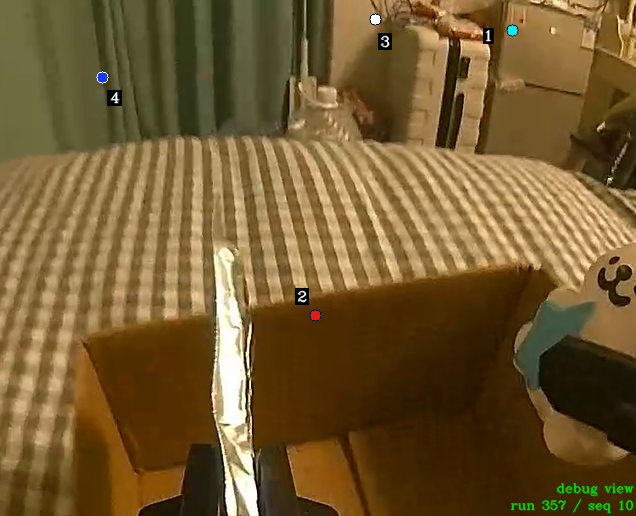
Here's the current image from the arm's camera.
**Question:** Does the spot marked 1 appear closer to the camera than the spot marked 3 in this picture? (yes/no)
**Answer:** Yes

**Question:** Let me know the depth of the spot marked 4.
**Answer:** It's 1.94 meters away.

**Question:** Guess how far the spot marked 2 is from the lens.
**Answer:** 0.22 meters from the camera.

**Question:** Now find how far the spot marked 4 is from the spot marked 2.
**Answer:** It comes to 2.08 meters.

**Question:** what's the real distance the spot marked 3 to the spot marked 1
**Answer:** They're about 0.57 meters apart.

